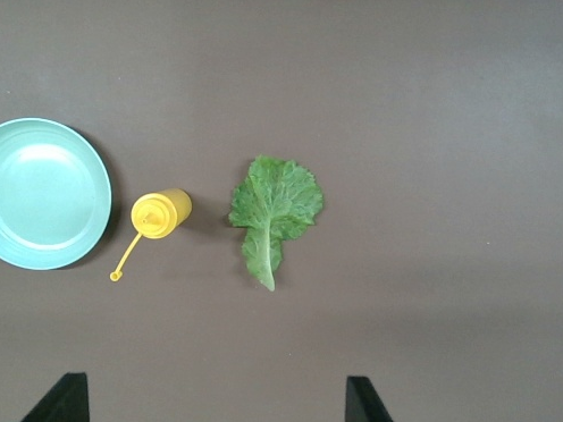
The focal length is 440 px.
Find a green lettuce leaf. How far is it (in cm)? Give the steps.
Location: (278, 199)
Opposite edges: (244, 257), (299, 165)
Apparent size = √((299 − 244)² + (257 − 165)²) = 107 px
Physical size ≈ 14.1 cm
Distance = focal length × physical size / apparent size = 440 × 14.1 / 107 = 58.0 cm
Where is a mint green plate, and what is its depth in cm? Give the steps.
Location: (34, 179)
Opposite edges: (35, 118), (35, 269)
Apparent size = 269 − 118 = 151 px
Physical size ≈ 19.8 cm
Distance = focal length × physical size / apparent size = 440 × 19.8 / 151 = 57.7 cm
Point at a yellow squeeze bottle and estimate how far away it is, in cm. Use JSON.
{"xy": [160, 212], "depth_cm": 44.5}
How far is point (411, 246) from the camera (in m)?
0.603
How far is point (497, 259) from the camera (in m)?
0.605
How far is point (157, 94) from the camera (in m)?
0.575
